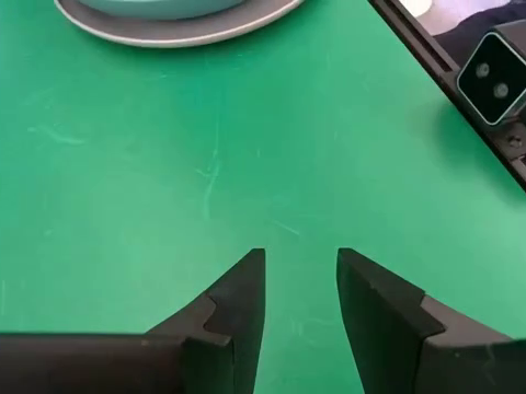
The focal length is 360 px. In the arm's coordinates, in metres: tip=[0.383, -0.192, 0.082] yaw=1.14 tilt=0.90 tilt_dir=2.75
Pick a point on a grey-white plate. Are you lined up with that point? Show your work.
Grey-white plate: pixel (214, 27)
Going straight down, the gripper lands at: (296, 325)
Offset right in the image ≈ -0.054 m
Offset up in the image ≈ 0.213 m
Image right, in the arm's axes = (cos(yaw), sin(yaw)) = (cos(1.14), sin(1.14)) = (0.418, 0.909)
Image up, in the arm's axes = (-sin(yaw), cos(yaw)) = (-0.909, 0.418)
Move = offset right × image right + offset up × image up = -0.054 × (0.418, 0.909) + 0.213 × (-0.909, 0.418) = (-0.216, 0.040) m
New position = tip + move = (0.383, -0.192) + (-0.216, 0.040) = (0.167, -0.152) m
Length of the move = √((-0.216)² + 0.040²) = 0.220 m
Lined up (within 0.02 m)? 0.220 ≥ 0.02, so no
